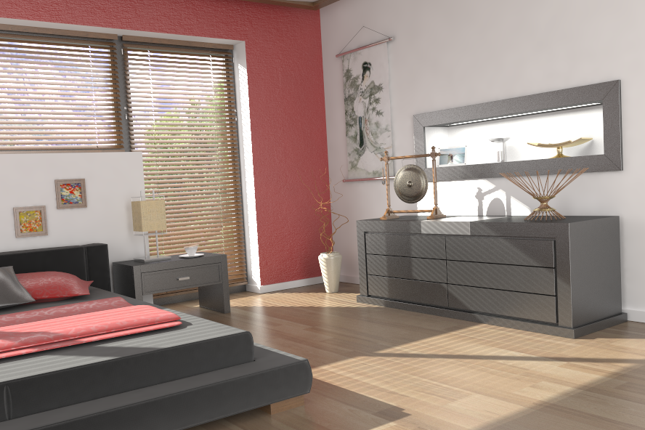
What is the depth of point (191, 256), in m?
4.613
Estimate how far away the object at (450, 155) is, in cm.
480.3
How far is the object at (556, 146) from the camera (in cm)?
410.6
